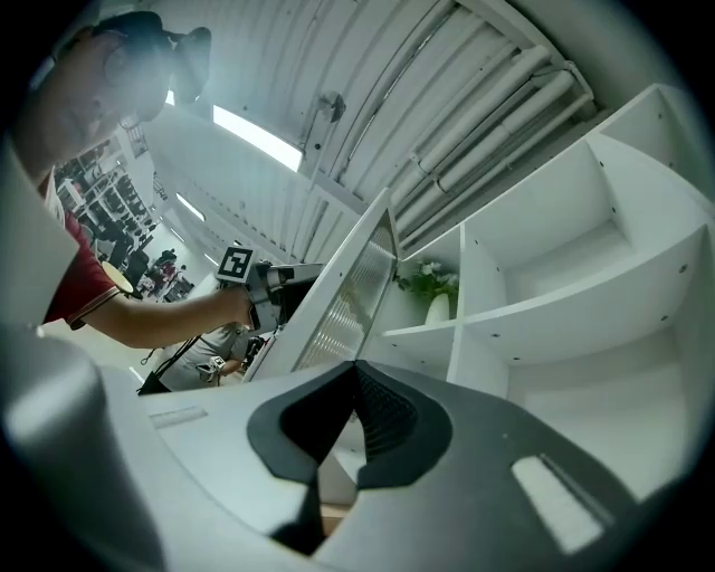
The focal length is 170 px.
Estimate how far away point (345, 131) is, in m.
1.104
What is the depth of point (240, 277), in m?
0.232
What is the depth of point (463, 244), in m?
0.365
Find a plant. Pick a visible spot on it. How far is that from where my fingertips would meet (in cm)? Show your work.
Where the fingertips would meet: pixel (348, 361), depth ≈ 10.7 cm
Plant: pixel (428, 283), depth ≈ 54.8 cm
Forward = object depth - fingertip depth = 54.8 - 10.7 = 44.1 cm
Right of the fingertips ≈ 24.2 cm
Down from the fingertips ≈ -4.9 cm
Distance = √(forward² + right² + down²) = √(44.1² + 24.2² + (-4.9)²) = 50.5 cm
